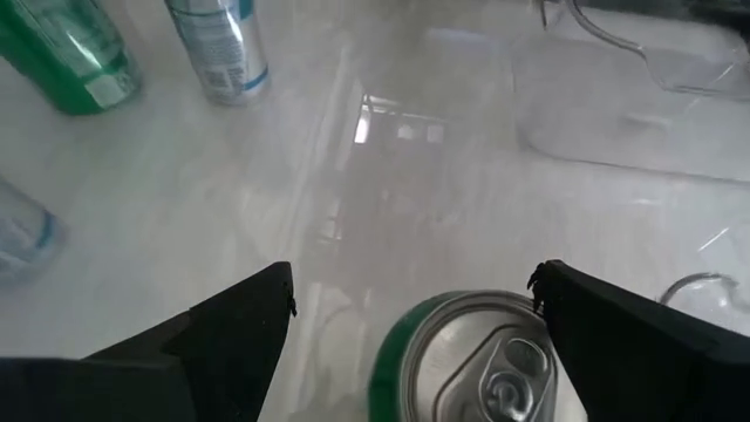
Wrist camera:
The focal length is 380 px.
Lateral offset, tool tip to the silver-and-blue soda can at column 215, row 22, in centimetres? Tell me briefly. It's 11.4 centimeters to the left.
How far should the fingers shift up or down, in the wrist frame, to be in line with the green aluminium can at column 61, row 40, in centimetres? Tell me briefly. That's 7.3 centimeters up, gripper frame.
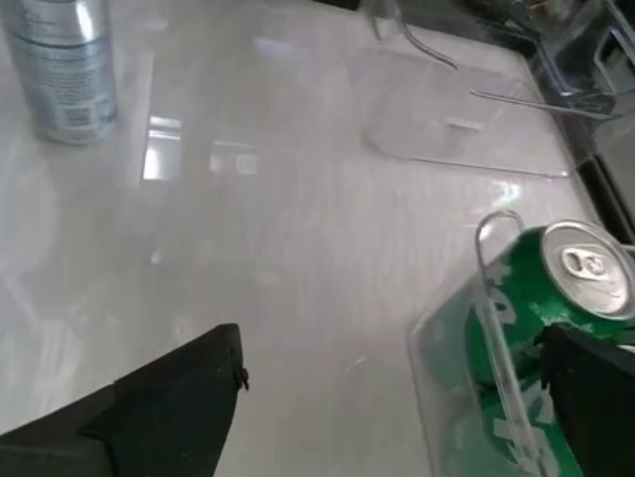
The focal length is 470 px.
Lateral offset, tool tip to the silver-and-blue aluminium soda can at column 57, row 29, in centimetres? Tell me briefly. It's 16.5 centimeters to the left.
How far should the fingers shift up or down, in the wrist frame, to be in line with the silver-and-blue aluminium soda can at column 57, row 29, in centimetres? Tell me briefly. That's 8.4 centimeters up, gripper frame.
